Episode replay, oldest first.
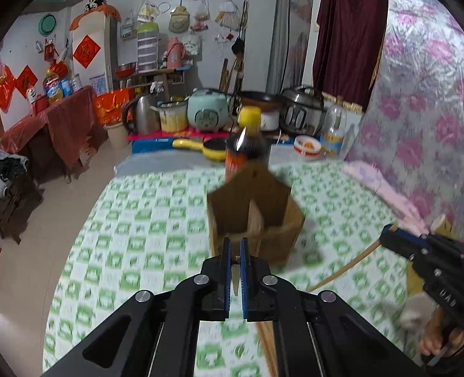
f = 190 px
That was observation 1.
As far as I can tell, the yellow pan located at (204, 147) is 0.710 m from the camera.
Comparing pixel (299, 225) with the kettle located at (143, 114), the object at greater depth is the kettle located at (143, 114).
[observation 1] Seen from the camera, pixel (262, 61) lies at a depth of 1.827 m.
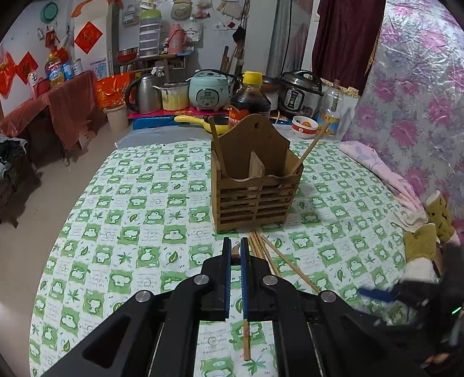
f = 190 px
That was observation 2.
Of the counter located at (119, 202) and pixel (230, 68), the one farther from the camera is pixel (230, 68).
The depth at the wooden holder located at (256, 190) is 0.300 m.
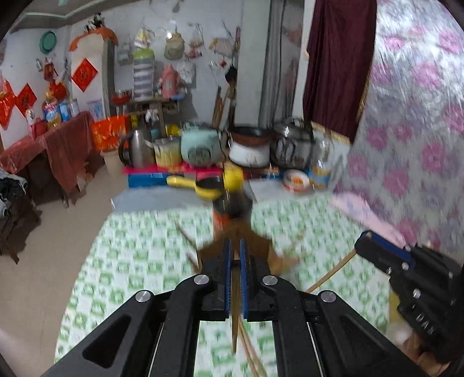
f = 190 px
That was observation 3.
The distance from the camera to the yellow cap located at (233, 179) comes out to 0.312 m.
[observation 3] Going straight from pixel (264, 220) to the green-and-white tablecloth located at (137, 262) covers 0.425 m.
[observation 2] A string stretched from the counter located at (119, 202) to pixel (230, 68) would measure 2.243 m.
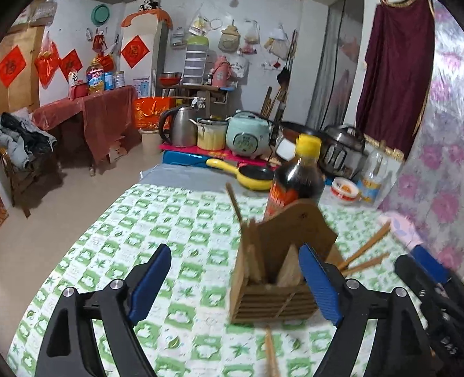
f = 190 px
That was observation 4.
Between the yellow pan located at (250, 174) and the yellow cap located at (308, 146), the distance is 0.453 m.
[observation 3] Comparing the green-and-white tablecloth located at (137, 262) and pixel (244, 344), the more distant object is the green-and-white tablecloth located at (137, 262).
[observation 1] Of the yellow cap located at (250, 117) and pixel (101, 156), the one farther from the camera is pixel (101, 156).
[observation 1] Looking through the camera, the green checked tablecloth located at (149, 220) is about 0.426 m away.
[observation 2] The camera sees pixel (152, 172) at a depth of 0.476 m.
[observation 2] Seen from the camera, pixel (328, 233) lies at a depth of 0.344 m.
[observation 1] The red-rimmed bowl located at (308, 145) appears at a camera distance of 0.731 m.
